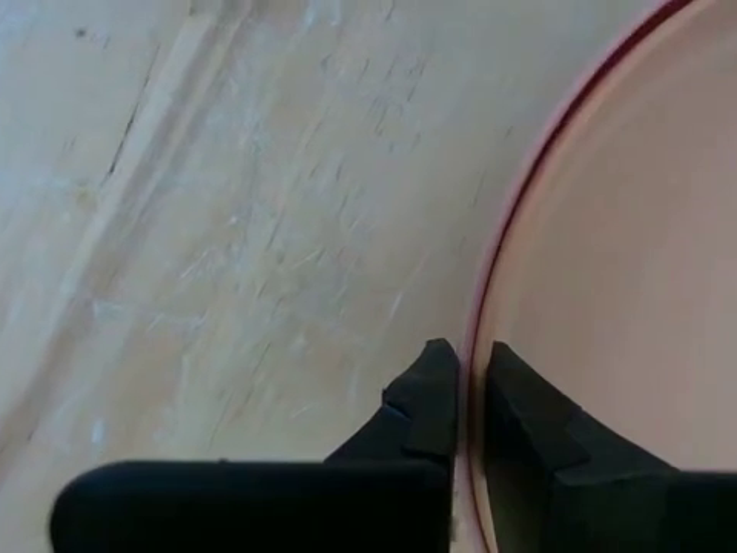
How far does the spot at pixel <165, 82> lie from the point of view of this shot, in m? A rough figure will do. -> 0.15 meters
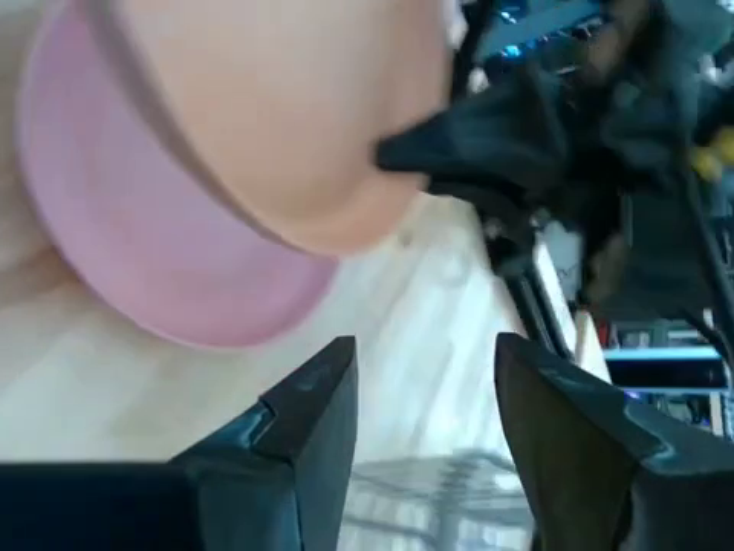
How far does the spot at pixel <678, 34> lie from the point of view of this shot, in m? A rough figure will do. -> 0.16 meters
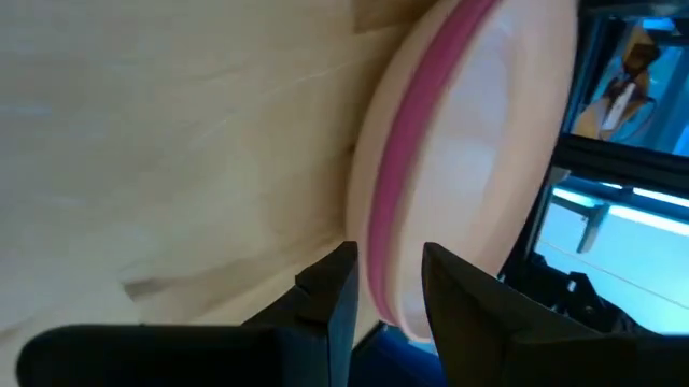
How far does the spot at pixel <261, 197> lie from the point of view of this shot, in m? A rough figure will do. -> 0.12 meters
